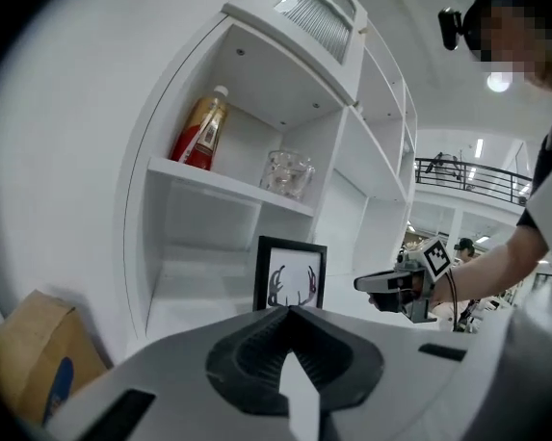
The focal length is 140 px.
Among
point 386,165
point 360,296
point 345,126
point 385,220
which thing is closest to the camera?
point 345,126

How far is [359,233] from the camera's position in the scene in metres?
0.830

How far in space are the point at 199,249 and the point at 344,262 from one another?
29.27 inches

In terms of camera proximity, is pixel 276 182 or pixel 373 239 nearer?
pixel 276 182

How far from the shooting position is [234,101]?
325 millimetres

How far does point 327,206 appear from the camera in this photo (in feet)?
2.118

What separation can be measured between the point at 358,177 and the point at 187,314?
2.543ft

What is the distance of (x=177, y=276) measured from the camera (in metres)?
0.318

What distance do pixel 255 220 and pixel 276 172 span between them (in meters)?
0.247

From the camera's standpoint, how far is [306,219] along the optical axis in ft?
0.909

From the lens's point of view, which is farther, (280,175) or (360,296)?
(360,296)

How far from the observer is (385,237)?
696mm

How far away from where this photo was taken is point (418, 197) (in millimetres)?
2804

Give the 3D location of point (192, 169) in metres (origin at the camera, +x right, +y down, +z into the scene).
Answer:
(-0.095, -0.058, 0.151)

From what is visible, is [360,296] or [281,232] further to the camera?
[360,296]

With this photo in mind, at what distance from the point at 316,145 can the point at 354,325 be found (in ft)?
1.077

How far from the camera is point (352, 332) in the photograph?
55 mm

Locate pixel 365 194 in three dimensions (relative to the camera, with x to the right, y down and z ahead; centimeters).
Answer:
(53.9, -16.9, 79.0)

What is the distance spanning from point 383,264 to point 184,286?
2.983 ft

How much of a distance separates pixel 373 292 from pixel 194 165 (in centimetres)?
38.2

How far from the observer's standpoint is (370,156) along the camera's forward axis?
411 millimetres

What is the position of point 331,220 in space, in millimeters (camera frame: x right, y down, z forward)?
(272, -5, 679)

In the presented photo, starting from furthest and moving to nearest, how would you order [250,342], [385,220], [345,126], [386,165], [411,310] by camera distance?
[385,220] → [386,165] → [345,126] → [411,310] → [250,342]
